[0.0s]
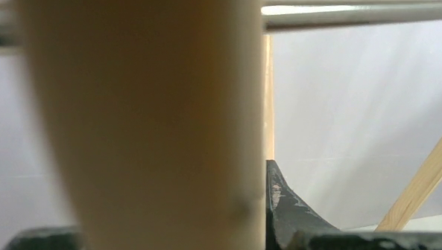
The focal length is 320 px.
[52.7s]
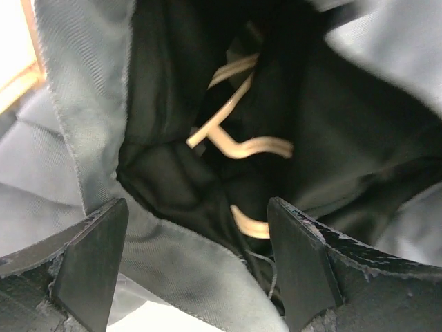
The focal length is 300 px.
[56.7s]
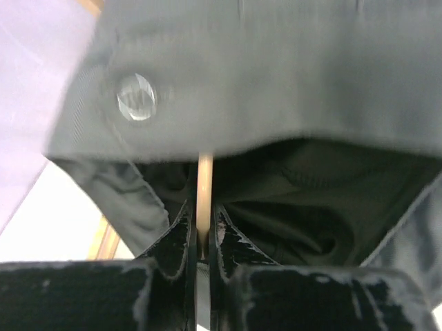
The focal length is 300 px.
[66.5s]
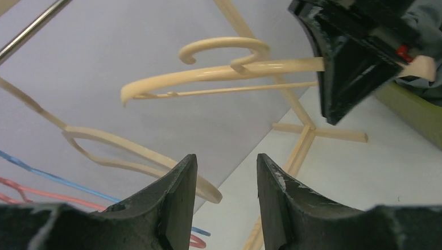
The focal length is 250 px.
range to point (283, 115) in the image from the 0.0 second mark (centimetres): 43.9
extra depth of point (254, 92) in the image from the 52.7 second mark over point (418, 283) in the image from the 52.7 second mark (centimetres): 12.0
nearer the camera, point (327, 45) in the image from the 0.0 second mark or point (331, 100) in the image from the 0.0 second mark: point (327, 45) in the image from the 0.0 second mark
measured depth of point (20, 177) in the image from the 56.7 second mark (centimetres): 52.2
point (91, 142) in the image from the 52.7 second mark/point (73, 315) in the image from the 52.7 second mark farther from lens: point (91, 142) in the image from the 52.7 second mark
